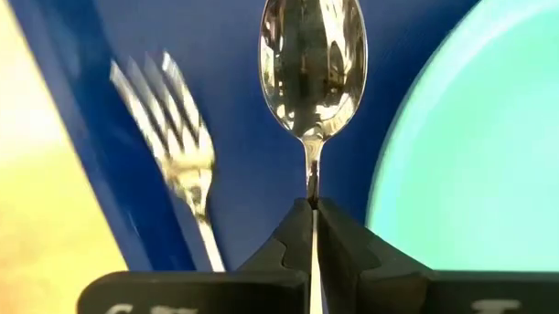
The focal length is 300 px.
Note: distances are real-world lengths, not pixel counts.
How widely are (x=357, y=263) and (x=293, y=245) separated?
15 mm

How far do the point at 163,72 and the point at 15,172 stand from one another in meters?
0.08

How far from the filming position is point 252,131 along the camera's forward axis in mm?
140

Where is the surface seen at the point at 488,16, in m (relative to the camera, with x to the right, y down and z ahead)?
(0.088, -0.059, 0.123)

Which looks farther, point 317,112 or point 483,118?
point 483,118

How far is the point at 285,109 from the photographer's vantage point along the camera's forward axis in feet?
0.33

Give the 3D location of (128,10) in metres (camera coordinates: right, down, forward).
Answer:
(-0.062, -0.060, 0.121)

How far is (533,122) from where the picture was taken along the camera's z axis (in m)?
0.14

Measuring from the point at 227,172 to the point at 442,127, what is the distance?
4.07 inches

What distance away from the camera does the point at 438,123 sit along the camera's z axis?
0.14m

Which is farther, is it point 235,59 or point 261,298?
point 235,59

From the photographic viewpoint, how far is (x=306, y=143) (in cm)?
10.3

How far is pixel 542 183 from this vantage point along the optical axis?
0.510 feet

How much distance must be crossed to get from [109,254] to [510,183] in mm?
210

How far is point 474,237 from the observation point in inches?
6.20

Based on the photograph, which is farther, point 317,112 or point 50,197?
point 50,197

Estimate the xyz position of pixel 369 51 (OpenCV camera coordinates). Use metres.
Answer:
(0.041, -0.049, 0.136)

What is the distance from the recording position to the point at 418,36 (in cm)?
13.7

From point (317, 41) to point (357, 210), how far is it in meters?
0.09

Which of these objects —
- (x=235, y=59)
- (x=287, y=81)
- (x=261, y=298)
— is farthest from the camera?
(x=235, y=59)

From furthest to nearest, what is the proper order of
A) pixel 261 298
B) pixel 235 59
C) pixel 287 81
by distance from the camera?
pixel 235 59 → pixel 287 81 → pixel 261 298

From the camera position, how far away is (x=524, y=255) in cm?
16.5
